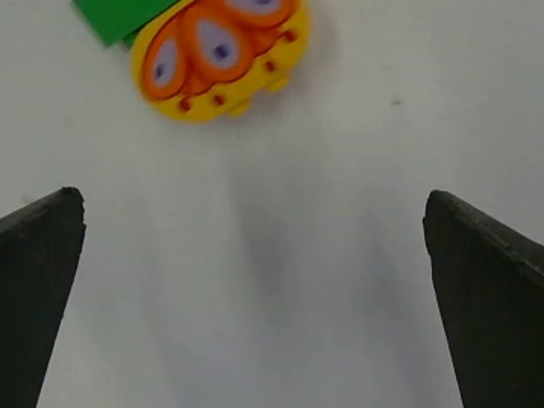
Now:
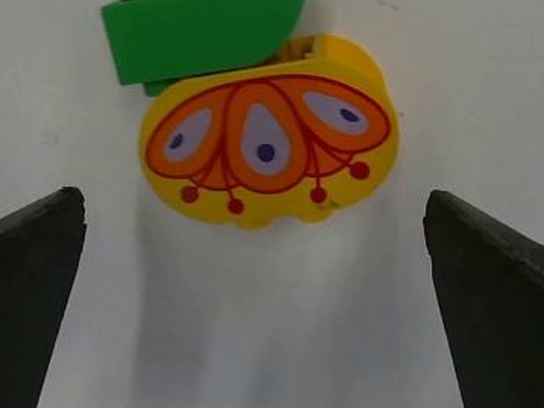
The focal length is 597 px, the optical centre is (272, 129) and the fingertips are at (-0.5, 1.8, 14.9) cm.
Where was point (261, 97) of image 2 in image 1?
[200, 14]
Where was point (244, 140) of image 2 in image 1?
[203, 49]
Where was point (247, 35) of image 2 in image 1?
out of view
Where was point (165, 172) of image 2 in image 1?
[162, 96]
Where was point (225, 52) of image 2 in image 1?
out of view
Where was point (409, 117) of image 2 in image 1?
out of view
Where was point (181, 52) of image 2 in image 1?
[136, 6]
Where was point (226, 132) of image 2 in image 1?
[188, 49]
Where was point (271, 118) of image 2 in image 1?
[214, 25]
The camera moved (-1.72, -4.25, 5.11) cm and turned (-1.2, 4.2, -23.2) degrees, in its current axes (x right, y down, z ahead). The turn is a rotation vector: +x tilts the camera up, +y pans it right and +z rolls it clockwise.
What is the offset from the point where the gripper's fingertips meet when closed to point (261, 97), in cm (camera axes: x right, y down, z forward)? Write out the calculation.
In image 1: (200, 14)
Lens distortion: small
Without the rotation = (200, 14) rotated by (1.2, -4.2, 23.2) degrees = (211, -28)
Disparity in y = -28 - 97 = -125 px
Pixels from centre = -28 - 129 = -157 px
Depth = (focal length * move down - pixels from centre * move ahead) / disparity = (597 * (-4.25) - (-157) * 5.11) / (-125) = (-2537.25 - (-802.27)) / (-125) = -1734.98 / (-125) = 13.9 cm
Right of the camera = (x - centre x) * depth / focal length = (261 - 272) * 13.9 / 597 = -0.3 cm
Down from the camera = (y - centre y) * depth / focal length = (97 - 129) * 13.9 / 597 = -0.7 cm
From the fingertips = (right, down, depth) - fingertips = (-0.3, -0.7, 13.9) - (-0.5, 1.8, 14.9) = (0.2, -2.5, -1.0) cm
If I closed now, would that point be between the fingertips? no
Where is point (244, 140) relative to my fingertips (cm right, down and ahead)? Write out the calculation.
In image 1: (203, 49)
Lens distortion: small
Without the rotation = (203, 49) rotated by (1.2, -4.2, 23.2) degrees = (199, 6)
Disparity in y = 6 - 140 = -134 px
Pixels from centre = 6 - 129 = -123 px
Depth = (focal length * move down - pixels from centre * move ahead) / disparity = (597 * (-4.25) - (-123) * 5.11) / (-134) = (-2537.25 - (-628.53)) / (-134) = -1908.72 / (-134) = 14.2 cm
Right of the camera = (x - centre x) * depth / focal length = (244 - 272) * 14.2 / 597 = -0.7 cm
Down from the camera = (y - centre y) * depth / focal length = (140 - 129) * 14.2 / 597 = 0.3 cm
From the fingertips = (right, down, depth) - fingertips = (-0.7, 0.3, 14.2) - (-0.5, 1.8, 14.9) = (-0.2, -1.5, -0.7) cm
If I closed now, would that point be between the fingertips? maybe
